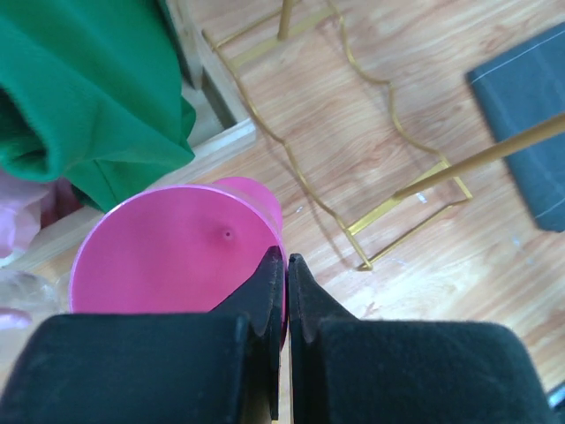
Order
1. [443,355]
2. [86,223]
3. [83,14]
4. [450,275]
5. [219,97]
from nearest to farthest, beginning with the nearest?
[443,355], [83,14], [86,223], [219,97], [450,275]

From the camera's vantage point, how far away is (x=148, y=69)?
10.34 inches

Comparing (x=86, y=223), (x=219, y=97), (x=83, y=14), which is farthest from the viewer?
(x=219, y=97)

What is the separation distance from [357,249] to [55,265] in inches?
13.62

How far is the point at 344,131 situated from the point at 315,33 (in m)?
0.14

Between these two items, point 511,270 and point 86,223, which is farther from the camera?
point 511,270

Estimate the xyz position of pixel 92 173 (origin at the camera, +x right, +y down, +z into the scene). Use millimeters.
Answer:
(-137, -29, 239)

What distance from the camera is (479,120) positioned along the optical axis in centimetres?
46.5

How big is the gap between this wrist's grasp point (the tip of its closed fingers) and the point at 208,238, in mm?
63

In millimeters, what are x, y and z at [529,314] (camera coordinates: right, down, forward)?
(311, 128, 438)

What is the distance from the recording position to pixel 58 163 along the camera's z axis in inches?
4.89

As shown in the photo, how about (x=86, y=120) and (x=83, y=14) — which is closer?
(x=86, y=120)

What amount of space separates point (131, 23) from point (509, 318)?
0.52 m

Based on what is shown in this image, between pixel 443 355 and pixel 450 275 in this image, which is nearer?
pixel 443 355

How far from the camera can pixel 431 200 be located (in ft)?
1.46

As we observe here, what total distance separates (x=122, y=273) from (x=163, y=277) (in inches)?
1.01

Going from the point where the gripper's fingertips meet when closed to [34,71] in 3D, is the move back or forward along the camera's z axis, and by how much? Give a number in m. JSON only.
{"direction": "back", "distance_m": 0.041}

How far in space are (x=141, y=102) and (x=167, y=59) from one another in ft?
0.37

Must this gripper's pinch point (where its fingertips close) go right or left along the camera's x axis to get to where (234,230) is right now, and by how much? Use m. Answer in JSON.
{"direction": "left", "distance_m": 0.030}

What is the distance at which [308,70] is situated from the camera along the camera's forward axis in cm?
45.2

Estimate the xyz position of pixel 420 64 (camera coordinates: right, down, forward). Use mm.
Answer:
(182, -205, 468)

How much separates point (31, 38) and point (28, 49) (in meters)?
0.02

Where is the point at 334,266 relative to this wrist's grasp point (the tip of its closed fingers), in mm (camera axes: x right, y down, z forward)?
(57, 44, 274)

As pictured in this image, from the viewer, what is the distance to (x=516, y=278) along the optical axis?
17.43 inches

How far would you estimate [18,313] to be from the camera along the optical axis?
7.96 inches

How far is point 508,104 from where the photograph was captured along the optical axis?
1.478ft

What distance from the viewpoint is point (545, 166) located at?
1.453 ft
